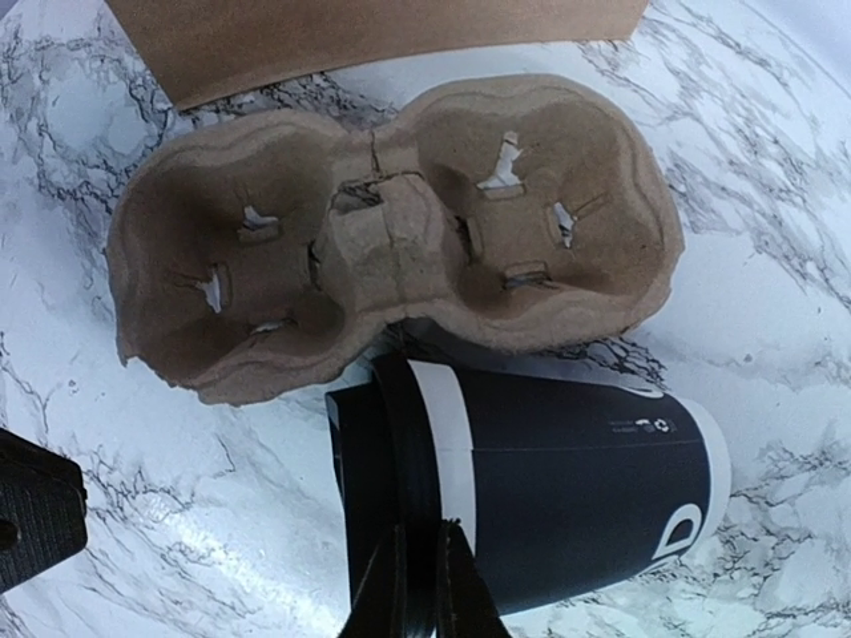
If the brown cardboard carrier at <329, 233> tows the black cup at <577, 485> behind it, which way is the pair heading in the image, right or left?
Answer: left
Which of the brown cardboard carrier at <329, 233> or the black cup at <577, 485> sits with a smaller gap to the image's upper border?
Answer: the brown cardboard carrier
Would moving the brown cardboard carrier at <329, 233> rightward in the camera view bring it horizontally closer to the black cup at <577, 485>?
Answer: yes
